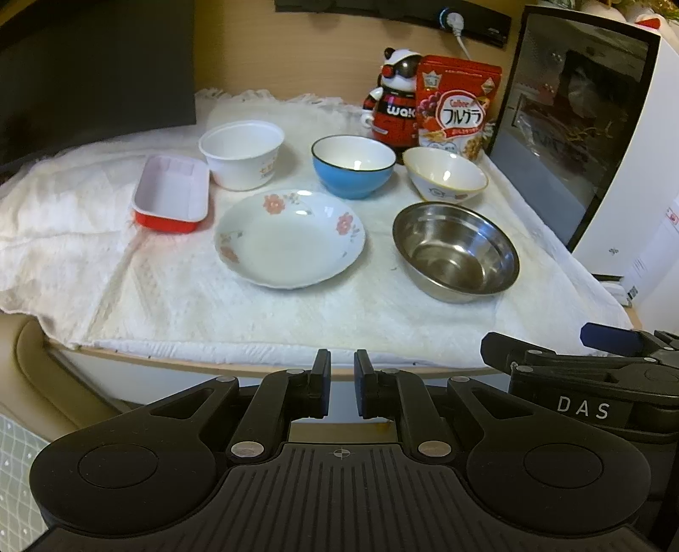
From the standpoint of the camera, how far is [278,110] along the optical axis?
593mm

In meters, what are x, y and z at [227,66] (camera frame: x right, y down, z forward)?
(-0.248, -0.461, 0.543)

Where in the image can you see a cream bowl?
[444,178]

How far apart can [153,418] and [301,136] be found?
24.64 inches

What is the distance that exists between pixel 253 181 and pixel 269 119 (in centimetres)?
19.0

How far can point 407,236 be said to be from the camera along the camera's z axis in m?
0.41

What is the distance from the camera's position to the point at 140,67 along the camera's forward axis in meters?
0.41

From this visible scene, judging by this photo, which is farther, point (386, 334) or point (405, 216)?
point (405, 216)

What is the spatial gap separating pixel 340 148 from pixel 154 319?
0.41 meters

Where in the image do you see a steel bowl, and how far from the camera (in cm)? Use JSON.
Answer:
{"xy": [456, 251], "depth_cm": 44.0}

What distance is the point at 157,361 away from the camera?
29.1 cm

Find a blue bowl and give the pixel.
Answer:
[353, 166]

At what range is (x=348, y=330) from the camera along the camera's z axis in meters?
0.34

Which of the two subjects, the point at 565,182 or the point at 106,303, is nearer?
the point at 106,303

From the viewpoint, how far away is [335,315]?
0.35m

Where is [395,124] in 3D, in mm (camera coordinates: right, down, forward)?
(102, -294, 548)

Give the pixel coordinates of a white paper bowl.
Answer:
(241,153)

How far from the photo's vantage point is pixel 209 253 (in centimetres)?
39.3

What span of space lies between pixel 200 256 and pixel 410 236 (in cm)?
28.0

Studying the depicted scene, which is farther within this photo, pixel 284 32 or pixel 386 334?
pixel 284 32

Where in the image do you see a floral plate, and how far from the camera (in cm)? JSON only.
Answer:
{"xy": [290, 237], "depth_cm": 42.4}

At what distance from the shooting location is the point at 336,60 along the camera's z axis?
55.9 centimetres
